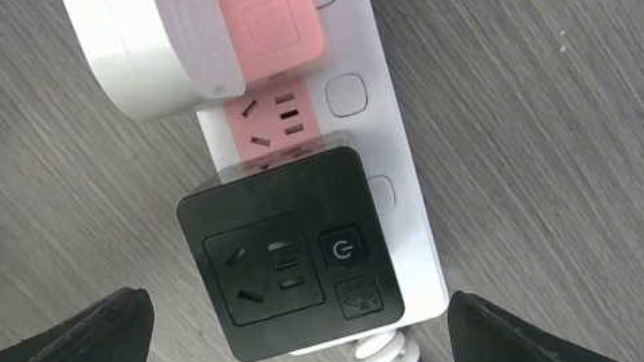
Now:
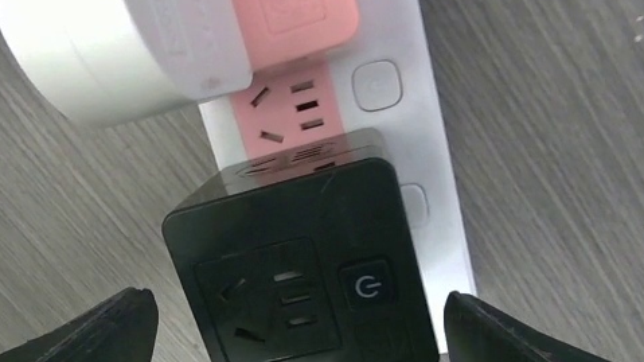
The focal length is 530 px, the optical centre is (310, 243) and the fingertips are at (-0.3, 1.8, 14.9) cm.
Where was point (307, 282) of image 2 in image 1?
[295, 249]
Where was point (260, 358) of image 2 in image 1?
[259, 315]
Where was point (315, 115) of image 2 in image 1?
[296, 121]
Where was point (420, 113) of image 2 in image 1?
[383, 116]
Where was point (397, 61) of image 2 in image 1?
[361, 74]
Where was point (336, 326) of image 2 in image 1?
[320, 284]
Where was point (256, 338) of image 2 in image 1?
[255, 299]
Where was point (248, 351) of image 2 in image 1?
[249, 310]
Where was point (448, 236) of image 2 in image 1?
[413, 219]
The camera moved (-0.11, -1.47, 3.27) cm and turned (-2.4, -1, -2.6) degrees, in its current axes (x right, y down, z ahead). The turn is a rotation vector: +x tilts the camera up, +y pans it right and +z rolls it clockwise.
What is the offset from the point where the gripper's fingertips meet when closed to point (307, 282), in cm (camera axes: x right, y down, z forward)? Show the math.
In image 1: (295, 249)
Lens distortion: small
Corrected for the turn = (295, 249) rotated by (2.4, 1, 2.6) degrees = (304, 226)
Disparity in y = 226 - 282 = -56 px
Pixels from centre = 226 - 243 = -17 px
Depth = (focal length * move down - pixels from centre * move ahead) / disparity = (530 * (-1.47) - (-17) * 3.27) / (-56) = (-779.1 - (-55.59)) / (-56) = -723.51 / (-56) = 12.9 cm
Right of the camera = (x - centre x) * depth / focal length = (307 - 310) * 12.9 / 530 = -0.1 cm
Down from the camera = (y - centre y) * depth / focal length = (282 - 243) * 12.9 / 530 = 0.9 cm
Offset = (right, down, depth) - fingertips = (-0.1, 0.9, 12.9) - (-0.3, 1.8, 14.9) = (0.2, -0.9, -2.0) cm
Would the fingertips close on that exact spot? no
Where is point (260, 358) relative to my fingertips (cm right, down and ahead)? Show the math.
In image 1: (259, 315)
Lens distortion: small
Corrected for the turn = (259, 315) rotated by (2.4, 1, 2.6) degrees = (266, 290)
Disparity in y = 290 - 358 = -68 px
Pixels from centre = 290 - 243 = 47 px
Depth = (focal length * move down - pixels from centre * move ahead) / disparity = (530 * (-1.47) - 47 * 3.27) / (-68) = (-779.1 - 153.69) / (-68) = -932.79 / (-68) = 13.7 cm
Right of the camera = (x - centre x) * depth / focal length = (260 - 310) * 13.7 / 530 = -1.3 cm
Down from the camera = (y - centre y) * depth / focal length = (358 - 243) * 13.7 / 530 = 3.0 cm
Offset = (right, down, depth) - fingertips = (-1.3, 3.0, 13.7) - (-0.3, 1.8, 14.9) = (-1.0, 1.2, -1.2) cm
Would the fingertips close on that exact spot? yes
